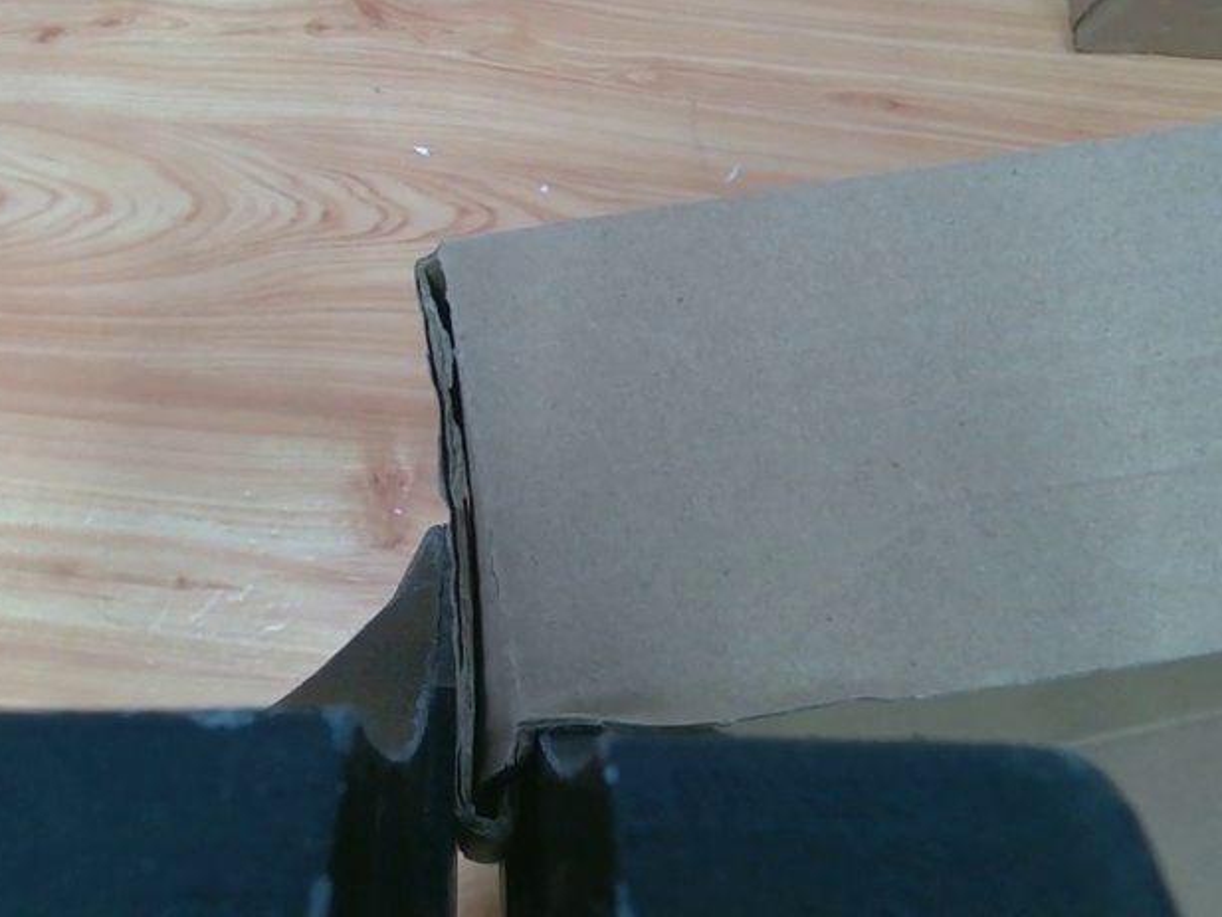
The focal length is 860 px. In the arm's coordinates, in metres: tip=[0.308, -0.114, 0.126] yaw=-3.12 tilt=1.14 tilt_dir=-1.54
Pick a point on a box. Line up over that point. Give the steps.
Box: pixel (1173, 10)
Spot straight below the gripper: (491, 601)
Offset right in the picture ≈ 0.225 m
Offset up in the picture ≈ 0.192 m
Picture right, in the arm's axes = (cos(yaw), sin(yaw)) = (cos(-3.12), sin(-3.12)) = (-1.000, -0.022)
Picture up, in the arm's axes = (-sin(yaw), cos(yaw)) = (0.022, -1.000)
Move = offset right × picture right + offset up × picture up = 0.225 × (-1.000, -0.022) + 0.192 × (0.022, -1.000) = (-0.221, -0.197) m
New position = tip + move = (0.308, -0.114) + (-0.221, -0.197) = (0.087, -0.311) m
Length of the move = √((-0.221)² + (-0.197)²) = 0.296 m
Lined up before the move (within 0.02 m)? 0.296 ≥ 0.02, so no
